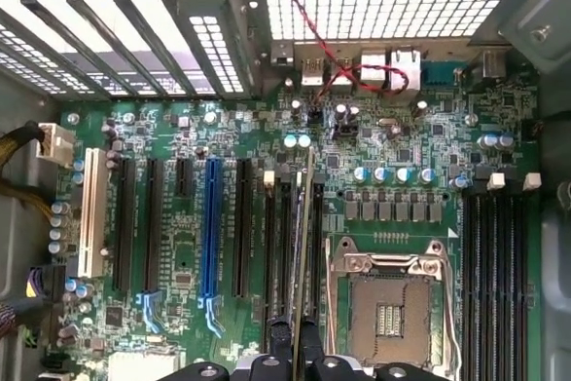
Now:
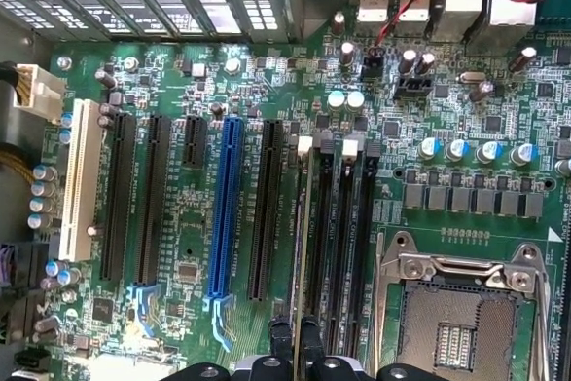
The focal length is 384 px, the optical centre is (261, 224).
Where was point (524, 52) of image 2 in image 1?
[419, 104]
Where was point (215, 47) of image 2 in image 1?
[195, 103]
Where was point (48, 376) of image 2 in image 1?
[69, 375]
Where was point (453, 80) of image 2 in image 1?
[374, 124]
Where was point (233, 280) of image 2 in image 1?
[220, 283]
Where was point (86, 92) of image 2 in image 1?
[92, 141]
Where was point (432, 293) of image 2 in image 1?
[370, 282]
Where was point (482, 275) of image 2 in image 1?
[405, 265]
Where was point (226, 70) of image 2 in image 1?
[205, 121]
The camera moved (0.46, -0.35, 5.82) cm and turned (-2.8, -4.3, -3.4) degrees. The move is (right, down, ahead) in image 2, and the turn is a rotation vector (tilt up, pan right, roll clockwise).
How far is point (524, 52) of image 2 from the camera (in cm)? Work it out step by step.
In image 1: (419, 104)
Lens distortion: small
Without the rotation = (419, 104) rotated by (2.8, 4.3, 3.4) degrees = (465, 89)
Parallax in x = 465 − 524 = -59 px
Pixels from centre = 465 − 261 = 204 px
Depth = (focal length × move right − pixels from centre × move ahead) / parallax = (384 × 0.46 − 204 × 5.82) / (-59) = (176.64 − 1187.28) / (-59) = -1010.64 / (-59) = 17.1 cm
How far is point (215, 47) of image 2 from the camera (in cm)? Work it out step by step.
In image 1: (195, 103)
Lens distortion: small
Without the rotation = (195, 103) rotated by (2.8, 4.3, 3.4) degrees = (231, 80)
Parallax in y = 80 − 47 = 33 px
Pixels from centre = 80 − 224 = -144 px
Depth = (focal length × move down − pixels from centre × move ahead) / parallax = (384 × (-0.35) − (-144) × 5.82) / 33 = (-134.4 − (-838.08)) / 33 = 703.68 / 33 = 21.3 cm
